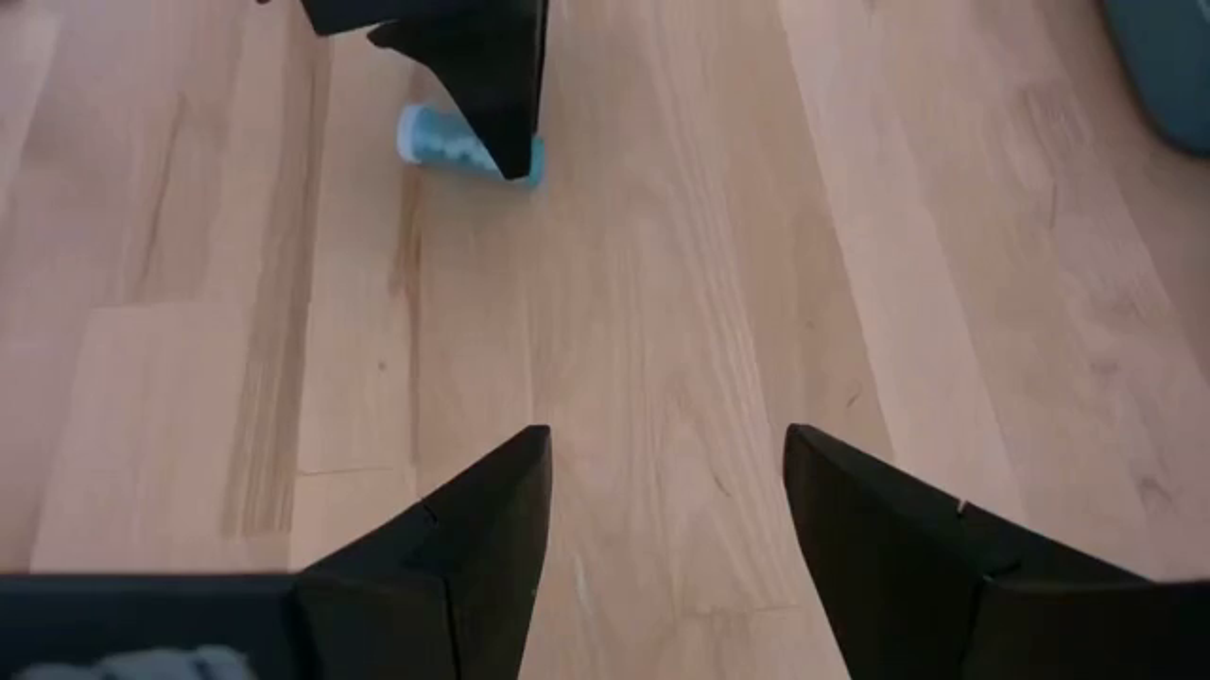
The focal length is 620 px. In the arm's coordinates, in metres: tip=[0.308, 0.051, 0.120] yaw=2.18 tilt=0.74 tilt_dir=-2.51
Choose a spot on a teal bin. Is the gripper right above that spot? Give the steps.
Teal bin: pixel (1175, 87)
Spot straight below the gripper: (641, 521)
Offset right in the image ~ 0.247 m
Offset up in the image ~ 0.190 m
Image right, in the arm's axes = (cos(yaw), sin(yaw)) = (cos(2.18), sin(2.18)) = (-0.572, 0.820)
Image up, in the arm's axes = (-sin(yaw), cos(yaw)) = (-0.820, -0.572)
Move = offset right * image right + offset up * image up = 0.247 * (-0.572, 0.820) + 0.190 * (-0.820, -0.572) = (-0.297, 0.094) m
New position = tip + move = (0.308, 0.051) + (-0.297, 0.094) = (0.011, 0.145) m
Distance to move = sqrt((-0.297)**2 + 0.094**2) = 0.312 m
Lined up (within 0.02 m)? 0.312 >= 0.02, so no
